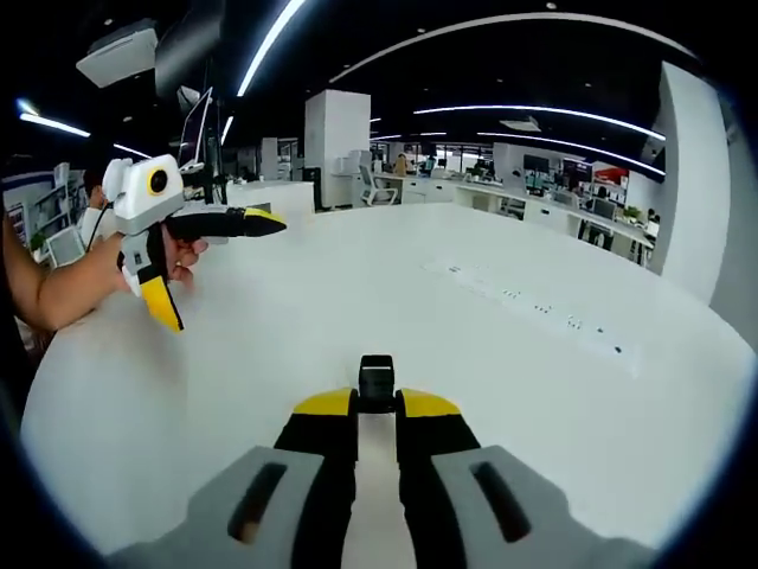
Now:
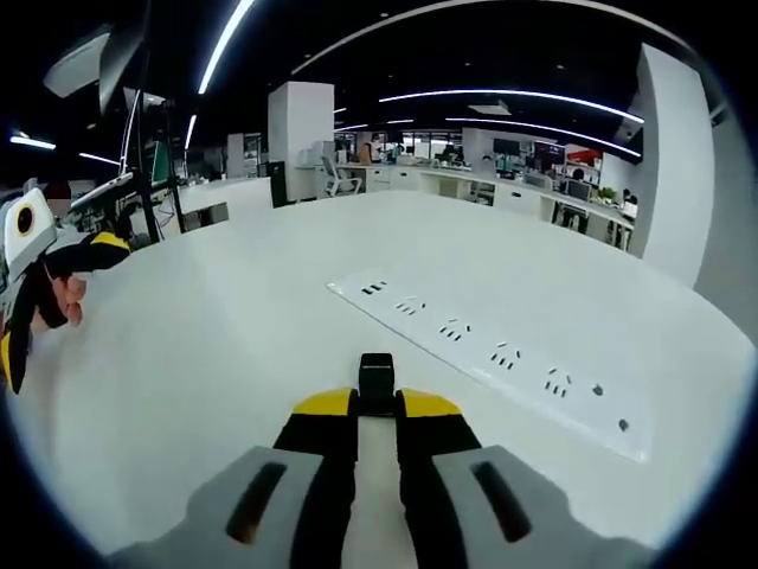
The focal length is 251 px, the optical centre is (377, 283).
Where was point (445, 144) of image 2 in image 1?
[476, 158]
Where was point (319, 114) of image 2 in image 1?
[355, 123]
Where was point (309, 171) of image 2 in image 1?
[346, 179]
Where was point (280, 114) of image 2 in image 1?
[317, 121]
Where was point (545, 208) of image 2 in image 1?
[572, 225]
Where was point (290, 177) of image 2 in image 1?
[326, 183]
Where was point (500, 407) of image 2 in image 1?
[543, 330]
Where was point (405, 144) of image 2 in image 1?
[438, 156]
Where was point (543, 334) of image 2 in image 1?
[564, 303]
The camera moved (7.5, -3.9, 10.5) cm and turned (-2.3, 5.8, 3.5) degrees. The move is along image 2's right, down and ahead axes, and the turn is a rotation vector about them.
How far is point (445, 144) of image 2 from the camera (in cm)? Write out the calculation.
Same point in image 1: (476, 158)
Lens distortion: too large to triangulate
Estimated depth: about 429.5 cm
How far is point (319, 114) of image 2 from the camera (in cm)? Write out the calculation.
Same point in image 1: (355, 123)
Lens distortion: too large to triangulate
Estimated depth: about 401.2 cm
